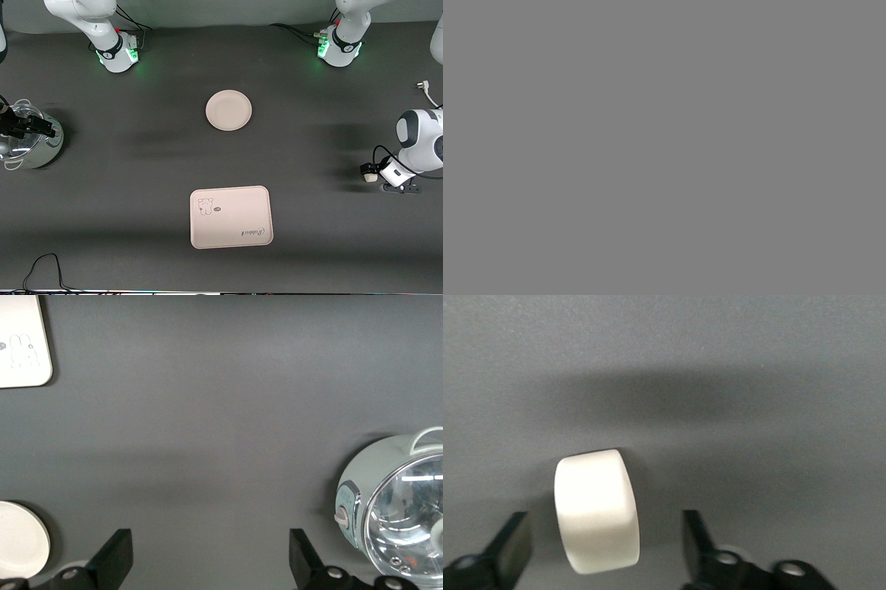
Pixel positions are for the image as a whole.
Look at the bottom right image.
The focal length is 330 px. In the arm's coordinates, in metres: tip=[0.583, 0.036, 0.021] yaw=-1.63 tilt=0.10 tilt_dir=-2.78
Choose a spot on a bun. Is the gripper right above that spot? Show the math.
Bun: at (598, 510)
Where the gripper would land: (607, 538)
Error right in the image ≈ -0.003 m
Error up in the image ≈ 0.023 m
Image right, in the arm's axes = (cos(yaw), sin(yaw)) = (cos(-1.63), sin(-1.63)) = (-0.059, -0.998)
Image up, in the arm's axes = (-sin(yaw), cos(yaw)) = (0.998, -0.059)
Move = error right × image right + error up × image up = -0.003 × (-0.059, -0.998) + 0.023 × (0.998, -0.059) = (0.023, 0.002) m
Target = tip + move = (0.583, 0.036) + (0.023, 0.002) = (0.606, 0.038) m
Length of the move = √(0.023² + 0.002²) = 0.023 m
Lined up (within 0.02 m)? 0.023 ≥ 0.02, so no
